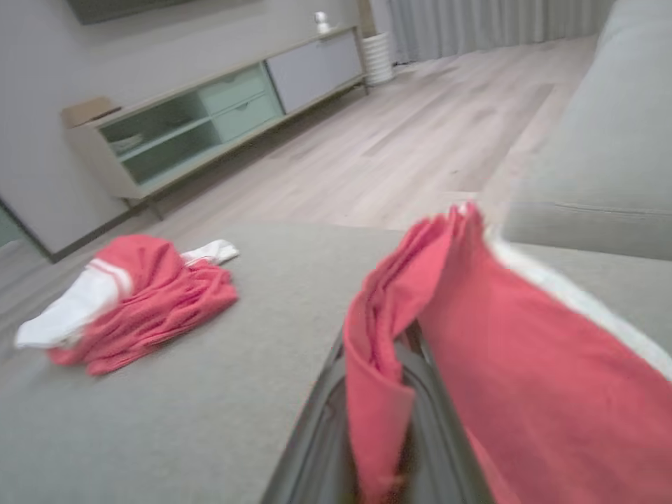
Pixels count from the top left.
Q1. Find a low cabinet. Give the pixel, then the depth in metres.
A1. 207,119, 1.97 metres

